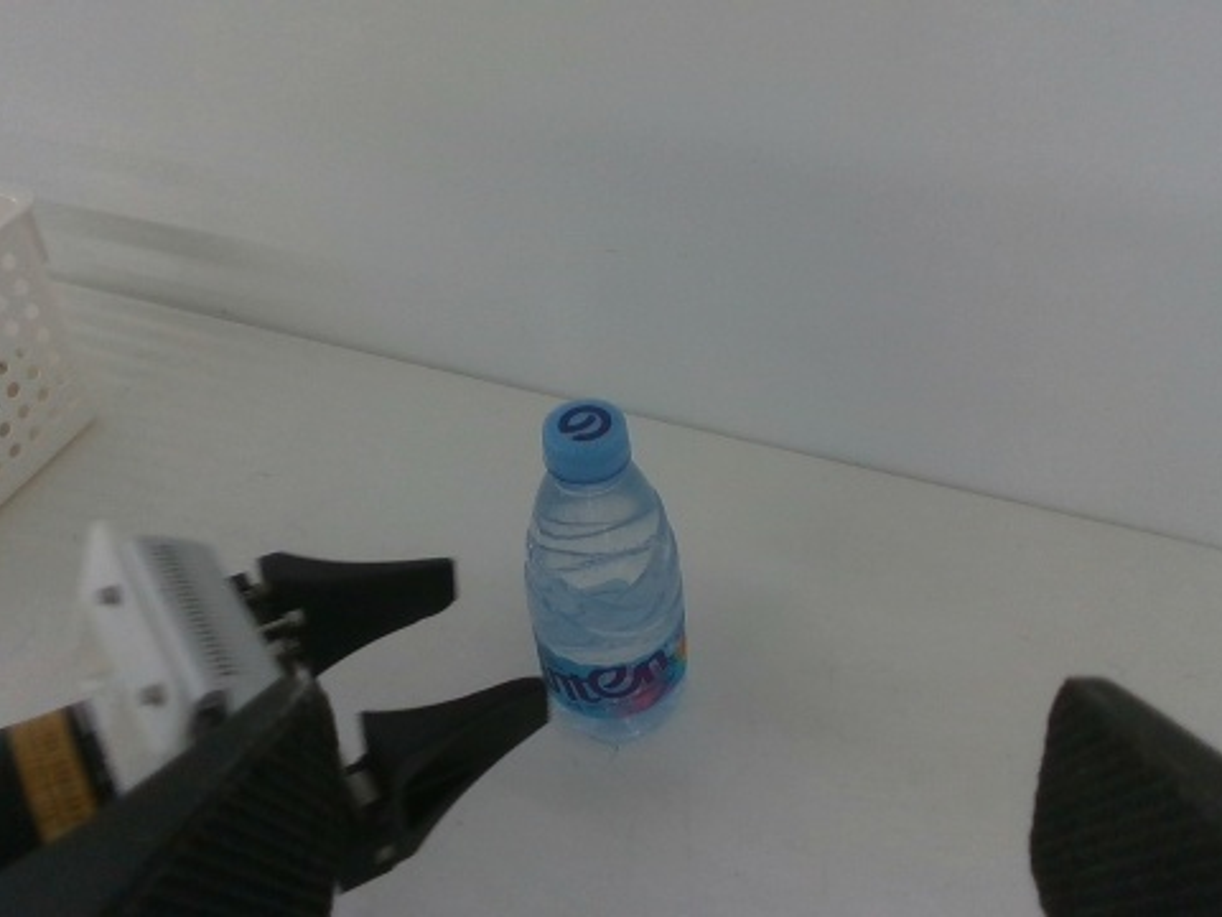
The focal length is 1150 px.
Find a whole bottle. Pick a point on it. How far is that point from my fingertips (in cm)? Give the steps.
Where the fingertips would meet: at (691, 762), depth ≈ 11.9 cm
Whole bottle: at (607, 584), depth ≈ 44.2 cm
Forward = object depth - fingertip depth = 44.2 - 11.9 = 32.3 cm
Right of the fingertips ≈ -1.4 cm
Down from the fingertips ≈ 1.8 cm
Distance = √(forward² + right² + down²) = √(32.3² + (-1.4)² + 1.8²) = 32.4 cm
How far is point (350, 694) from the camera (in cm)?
54.9
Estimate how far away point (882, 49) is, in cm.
48.2
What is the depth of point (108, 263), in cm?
82.3
